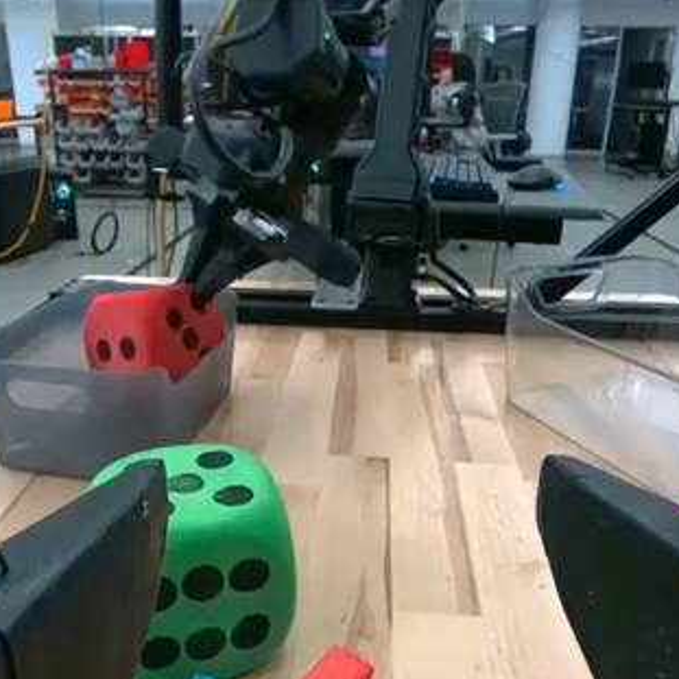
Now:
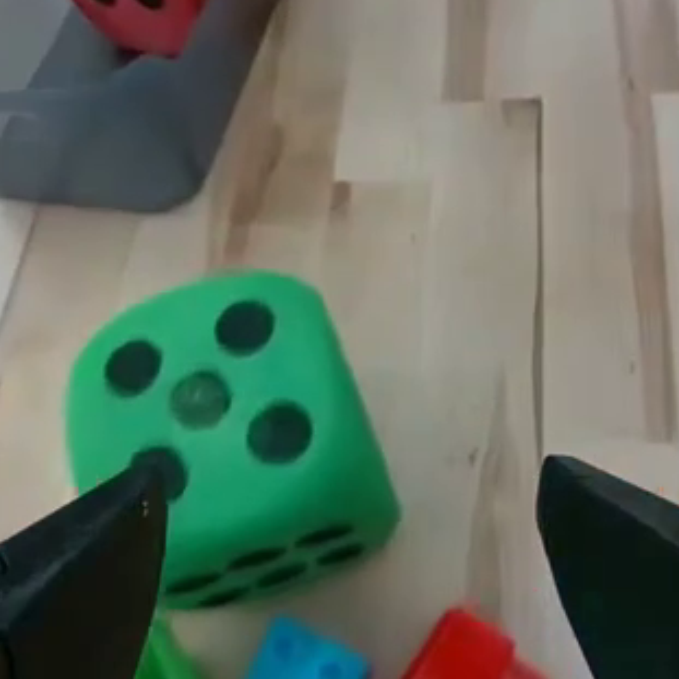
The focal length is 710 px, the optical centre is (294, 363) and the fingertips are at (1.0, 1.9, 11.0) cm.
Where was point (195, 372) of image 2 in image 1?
[182, 474]
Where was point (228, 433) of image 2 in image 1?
[201, 495]
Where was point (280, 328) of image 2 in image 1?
[236, 461]
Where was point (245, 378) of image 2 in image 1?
[213, 477]
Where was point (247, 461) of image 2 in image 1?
[213, 504]
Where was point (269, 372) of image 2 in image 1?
[229, 475]
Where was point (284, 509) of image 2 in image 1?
[233, 528]
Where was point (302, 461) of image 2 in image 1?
[246, 506]
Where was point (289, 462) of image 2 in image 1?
[238, 505]
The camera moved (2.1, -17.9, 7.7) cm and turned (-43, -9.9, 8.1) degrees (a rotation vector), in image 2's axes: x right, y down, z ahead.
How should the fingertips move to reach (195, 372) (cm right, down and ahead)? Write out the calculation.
Match in image 1: (182, 474)
Lens distortion: small
With the camera's turn undone = (182, 474) rotated by (43, 9.9, -8.1) degrees = (278, -106)
Disparity in y = -106 - 372 = -478 px
Pixels from centre = -106 - 363 = -469 px
Depth = (focal length * move down - pixels from centre * move ahead) / disparity = (710 * (-17.9) - (-469) * 7.7) / (-478) = (-12709 - (-3611.3)) / (-478) = -9097.7 / (-478) = 19.0 cm
Right of the camera = (x - centre x) * depth / focal length = (195 - 294) * 19.0 / 710 = -2.6 cm
Down from the camera = (y - centre y) * depth / focal length = (372 - 363) * 19.0 / 710 = 0.2 cm
Offset = (right, down, depth) - fingertips = (-2.6, 0.2, 19.0) - (1.0, 1.9, 11.0) = (-3.6, -1.7, 8.0) cm
Would closing now pinch that exact spot? no
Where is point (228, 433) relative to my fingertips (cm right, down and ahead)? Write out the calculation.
Match in image 1: (201, 495)
Lens distortion: small
With the camera's turn undone = (201, 495) rotated by (43, 9.9, -8.1) degrees = (304, -82)
Disparity in y = -82 - 433 = -515 px
Pixels from centre = -82 - 363 = -445 px
Depth = (focal length * move down - pixels from centre * move ahead) / disparity = (710 * (-17.9) - (-445) * 7.7) / (-515) = (-12709 - (-3426.5)) / (-515) = -9282.5 / (-515) = 18.0 cm
Right of the camera = (x - centre x) * depth / focal length = (228 - 294) * 18.0 / 710 = -1.7 cm
Down from the camera = (y - centre y) * depth / focal length = (433 - 363) * 18.0 / 710 = 1.8 cm
Offset = (right, down, depth) - fingertips = (-1.7, 1.8, 18.0) - (1.0, 1.9, 11.0) = (-2.7, -0.1, 7.0) cm
Would closing now pinch that exact spot? no
